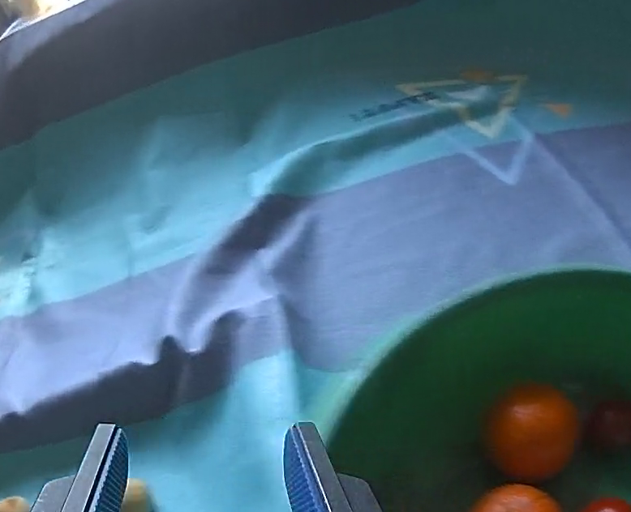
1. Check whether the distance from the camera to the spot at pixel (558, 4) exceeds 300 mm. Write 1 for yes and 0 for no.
1
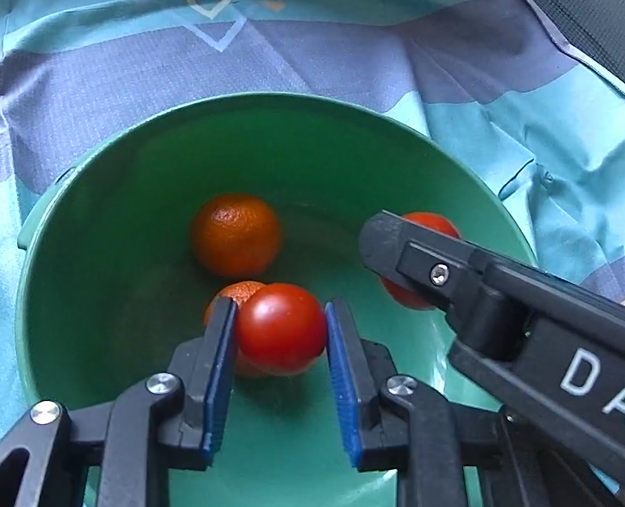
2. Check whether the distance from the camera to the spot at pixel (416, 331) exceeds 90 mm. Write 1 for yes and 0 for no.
1
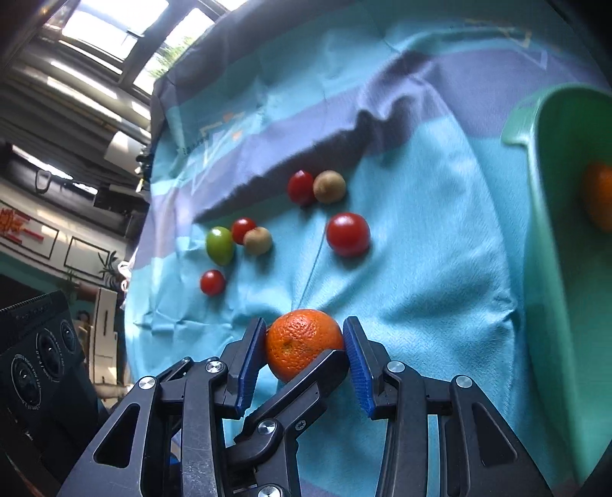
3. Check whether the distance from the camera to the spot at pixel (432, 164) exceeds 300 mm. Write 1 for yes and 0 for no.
0
